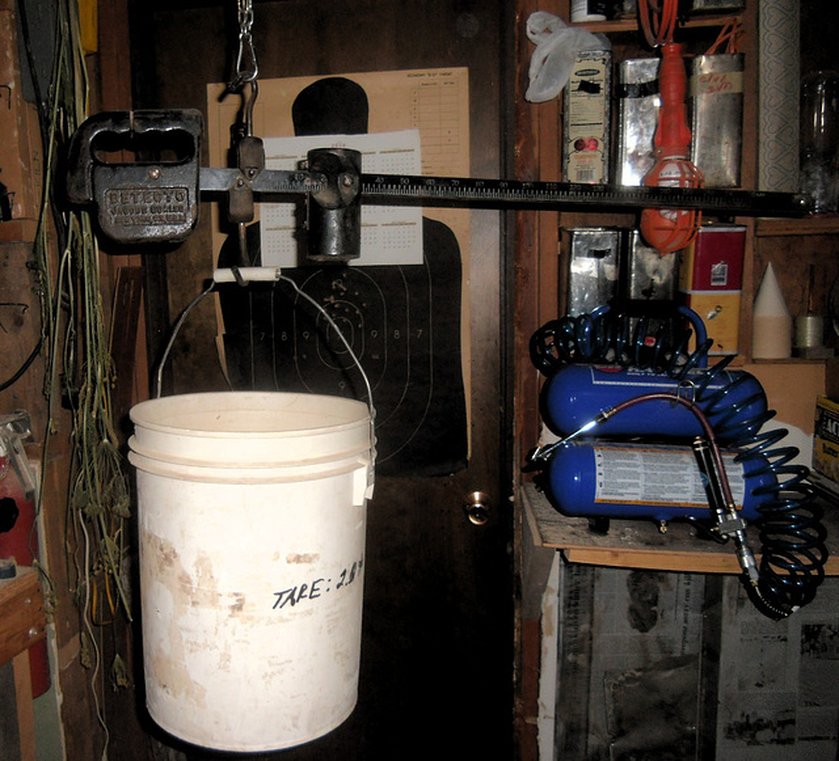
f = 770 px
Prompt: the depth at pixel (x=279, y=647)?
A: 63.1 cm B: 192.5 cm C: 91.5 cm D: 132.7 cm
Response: C: 91.5 cm

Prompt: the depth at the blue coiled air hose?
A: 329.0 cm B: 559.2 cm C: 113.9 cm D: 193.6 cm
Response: C: 113.9 cm

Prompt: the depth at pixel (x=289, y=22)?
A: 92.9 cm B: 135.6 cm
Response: B: 135.6 cm

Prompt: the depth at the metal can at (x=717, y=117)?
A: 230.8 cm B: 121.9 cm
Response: B: 121.9 cm

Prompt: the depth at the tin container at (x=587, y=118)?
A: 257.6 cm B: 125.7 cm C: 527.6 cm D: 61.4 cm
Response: B: 125.7 cm

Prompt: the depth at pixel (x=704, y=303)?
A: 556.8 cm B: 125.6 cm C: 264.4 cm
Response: B: 125.6 cm

